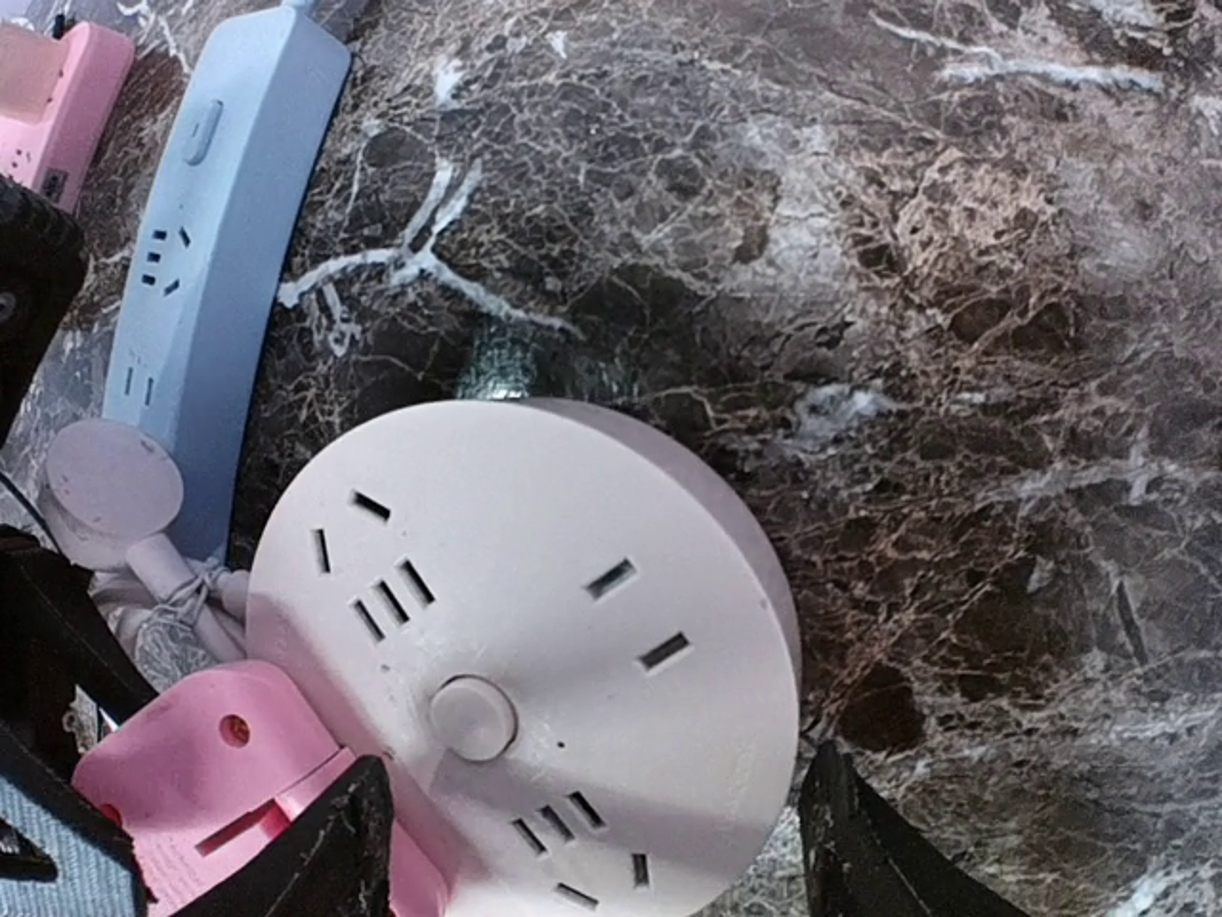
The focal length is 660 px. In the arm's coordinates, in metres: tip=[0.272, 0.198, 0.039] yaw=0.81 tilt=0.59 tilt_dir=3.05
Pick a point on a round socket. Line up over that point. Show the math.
Round socket: pixel (527, 650)
Where the gripper would land: (595, 791)
Error right in the image ≈ -0.009 m
Error up in the image ≈ 0.024 m
Image right, in the arm's axes = (cos(yaw), sin(yaw)) = (cos(0.81), sin(0.81)) = (0.689, 0.724)
Image up, in the arm's axes = (-sin(yaw), cos(yaw)) = (-0.724, 0.689)
Move = error right × image right + error up × image up = -0.009 × (0.689, 0.724) + 0.024 × (-0.724, 0.689) = (-0.024, 0.010) m
New position = tip + move = (0.272, 0.198) + (-0.024, 0.010) = (0.248, 0.208) m
Distance to move = √((-0.024)² + 0.010²) = 0.026 m
Lined up before the move (within 0.02 m)? 0.026 ≥ 0.02, so no
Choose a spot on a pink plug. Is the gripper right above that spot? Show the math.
Pink plug: pixel (203, 784)
Where the gripper would land: (595, 791)
Error right in the image ≈ -0.057 m
Error up in the image ≈ -0.002 m
Image right, in the arm's axes = (cos(yaw), sin(yaw)) = (cos(0.81), sin(0.81)) = (0.689, 0.724)
Image up, in the arm's axes = (-sin(yaw), cos(yaw)) = (-0.724, 0.689)
Move = error right × image right + error up × image up = -0.057 × (0.689, 0.724) + (-0.002) × (-0.724, 0.689) = (-0.038, -0.043) m
New position = tip + move = (0.272, 0.198) + (-0.038, -0.043) = (0.234, 0.155) m
Distance to move = √((-0.038)² + (-0.043)²) = 0.057 m
Lined up (within 0.02 m)? 0.057 ≥ 0.02, so no
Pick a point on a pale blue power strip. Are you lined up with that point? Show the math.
Pale blue power strip: pixel (212, 249)
Where the gripper would land: (595, 791)
Error right in the image ≈ -0.104 m
Error up in the image ≈ 0.104 m
Image right, in the arm's axes = (cos(yaw), sin(yaw)) = (cos(0.81), sin(0.81)) = (0.689, 0.724)
Image up, in the arm's axes = (-sin(yaw), cos(yaw)) = (-0.724, 0.689)
Move = error right × image right + error up × image up = -0.104 × (0.689, 0.724) + 0.104 × (-0.724, 0.689) = (-0.147, -0.004) m
New position = tip + move = (0.272, 0.198) + (-0.147, -0.004) = (0.125, 0.194) m
Distance to move = √((-0.147)² + (-0.004)²) = 0.147 m
Lined up (within 0.02 m)? 0.147 ≥ 0.02, so no
